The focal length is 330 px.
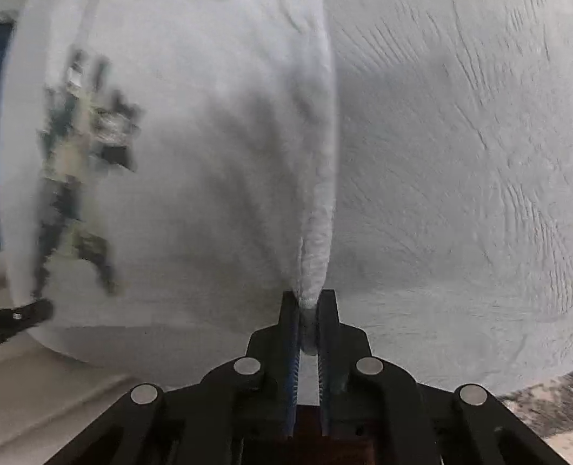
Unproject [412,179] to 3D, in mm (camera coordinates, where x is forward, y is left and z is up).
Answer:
(144, -58, 24)

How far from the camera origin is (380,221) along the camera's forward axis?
15.3 cm

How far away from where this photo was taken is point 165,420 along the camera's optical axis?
65mm

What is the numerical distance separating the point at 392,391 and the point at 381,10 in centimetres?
16.3

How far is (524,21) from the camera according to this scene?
109 mm

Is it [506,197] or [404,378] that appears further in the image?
[506,197]

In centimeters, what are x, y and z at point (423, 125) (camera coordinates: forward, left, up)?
(13.8, -6.2, 4.9)

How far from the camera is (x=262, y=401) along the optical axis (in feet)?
0.248

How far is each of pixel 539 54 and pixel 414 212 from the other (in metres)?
0.106

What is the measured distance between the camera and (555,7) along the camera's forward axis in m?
0.101

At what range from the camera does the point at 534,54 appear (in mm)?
110

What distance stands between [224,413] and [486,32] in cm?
18.2

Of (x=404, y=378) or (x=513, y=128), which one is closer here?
(x=404, y=378)

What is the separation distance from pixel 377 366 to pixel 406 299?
0.280 feet

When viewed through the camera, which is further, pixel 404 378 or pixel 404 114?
pixel 404 114

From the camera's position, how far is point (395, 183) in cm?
14.8

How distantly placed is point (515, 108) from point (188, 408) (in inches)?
6.75

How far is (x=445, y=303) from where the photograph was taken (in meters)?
0.151

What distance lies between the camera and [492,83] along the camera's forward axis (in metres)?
0.122

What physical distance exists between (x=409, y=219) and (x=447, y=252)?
2.5cm

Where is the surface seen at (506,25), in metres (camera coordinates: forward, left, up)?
(0.113, -0.107, 0.101)
